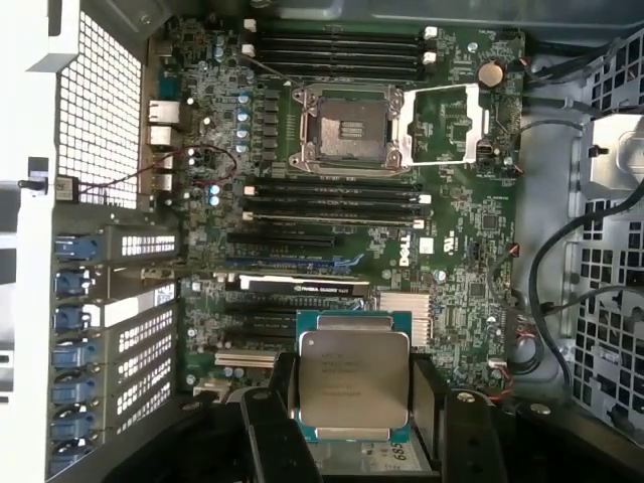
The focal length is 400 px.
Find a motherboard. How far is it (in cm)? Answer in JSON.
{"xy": [354, 186], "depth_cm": 33.4}
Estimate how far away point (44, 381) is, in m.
0.20
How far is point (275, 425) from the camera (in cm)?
9.4
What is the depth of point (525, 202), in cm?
35.4
